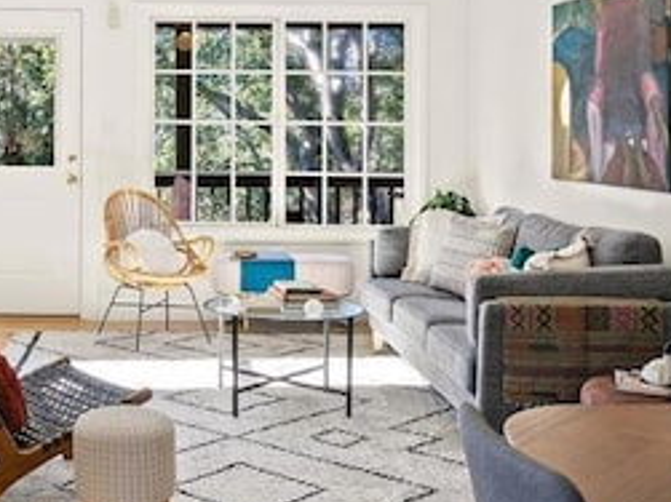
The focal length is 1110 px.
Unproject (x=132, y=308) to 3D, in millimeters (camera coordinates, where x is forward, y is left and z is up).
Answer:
(7183, 1324, -378)

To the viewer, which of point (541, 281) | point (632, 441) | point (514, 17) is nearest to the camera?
point (632, 441)

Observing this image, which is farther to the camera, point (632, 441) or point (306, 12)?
point (306, 12)

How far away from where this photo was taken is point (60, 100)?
7041mm

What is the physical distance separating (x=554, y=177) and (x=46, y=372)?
9.88 ft

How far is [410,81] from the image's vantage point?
7.46 m

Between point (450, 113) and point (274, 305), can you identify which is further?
point (450, 113)

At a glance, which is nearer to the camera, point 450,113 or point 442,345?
point 442,345

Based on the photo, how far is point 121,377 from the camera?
5572 mm

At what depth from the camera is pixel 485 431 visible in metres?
1.52

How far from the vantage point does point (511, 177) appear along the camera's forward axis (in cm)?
666

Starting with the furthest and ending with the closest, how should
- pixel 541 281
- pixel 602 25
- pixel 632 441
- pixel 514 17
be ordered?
pixel 514 17 → pixel 602 25 → pixel 541 281 → pixel 632 441

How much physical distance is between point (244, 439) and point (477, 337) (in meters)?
1.04

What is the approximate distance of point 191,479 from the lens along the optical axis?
402cm

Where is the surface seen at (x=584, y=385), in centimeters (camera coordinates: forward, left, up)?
(397, -82, -45)

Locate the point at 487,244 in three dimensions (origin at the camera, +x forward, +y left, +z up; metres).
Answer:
(5.64, -0.73, 0.04)

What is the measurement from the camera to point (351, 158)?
7447 millimetres

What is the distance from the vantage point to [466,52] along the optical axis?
7439mm

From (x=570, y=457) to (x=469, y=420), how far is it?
40 cm

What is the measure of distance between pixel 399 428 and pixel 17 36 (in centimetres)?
383

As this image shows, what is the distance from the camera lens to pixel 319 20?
734cm

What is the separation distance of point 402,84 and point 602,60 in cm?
227

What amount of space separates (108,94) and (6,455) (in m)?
4.13
